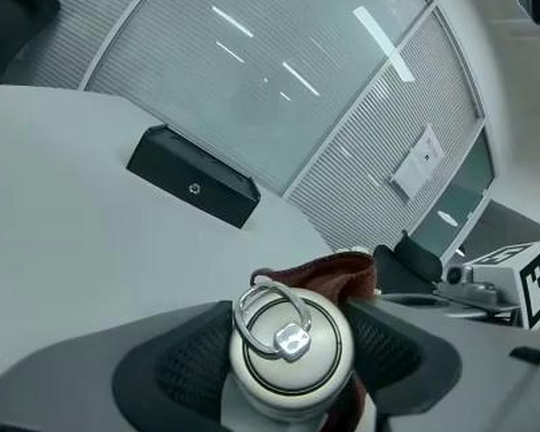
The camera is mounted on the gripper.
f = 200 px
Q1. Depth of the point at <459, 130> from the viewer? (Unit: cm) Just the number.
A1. 111.4

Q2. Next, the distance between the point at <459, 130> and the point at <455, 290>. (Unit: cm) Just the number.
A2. 179.4

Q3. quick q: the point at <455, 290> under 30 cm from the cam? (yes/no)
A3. yes

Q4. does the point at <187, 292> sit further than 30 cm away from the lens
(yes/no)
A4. no

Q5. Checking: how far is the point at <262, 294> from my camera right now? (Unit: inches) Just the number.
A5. 3.4

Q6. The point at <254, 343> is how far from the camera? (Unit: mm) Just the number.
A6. 71

